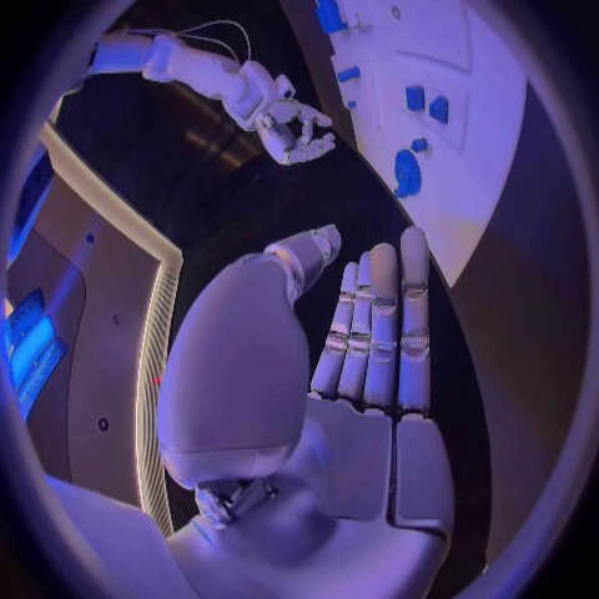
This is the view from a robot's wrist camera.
Q: How far away from the viewer does pixel (174, 297) sit?
Options: 89 centimeters | 152 centimeters
A: 152 centimeters
Q: How far away from the viewer does pixel (404, 175) sit?
Options: 43 centimeters | 89 centimeters | 21 centimeters | 10 centimeters
A: 21 centimeters
Q: How far away from the viewer does pixel (432, 157) sit?
Options: 10 centimeters | 14 centimeters | 7 centimeters | 20 centimeters
A: 14 centimeters
Q: How far away from the viewer does pixel (162, 291) sit?
Options: 143 centimeters | 210 centimeters
A: 143 centimeters
Q: How far away from the viewer does pixel (170, 290) sit?
Options: 30 centimeters | 151 centimeters | 88 centimeters | 52 centimeters
A: 151 centimeters
